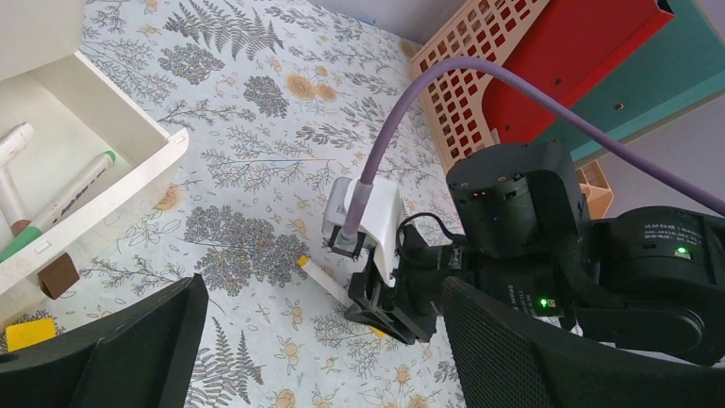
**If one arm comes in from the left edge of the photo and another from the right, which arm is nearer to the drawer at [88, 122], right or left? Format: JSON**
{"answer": "left"}

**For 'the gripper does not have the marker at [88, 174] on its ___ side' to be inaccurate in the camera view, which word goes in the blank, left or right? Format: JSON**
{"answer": "left"}

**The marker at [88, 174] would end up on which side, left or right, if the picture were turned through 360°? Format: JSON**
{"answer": "left"}

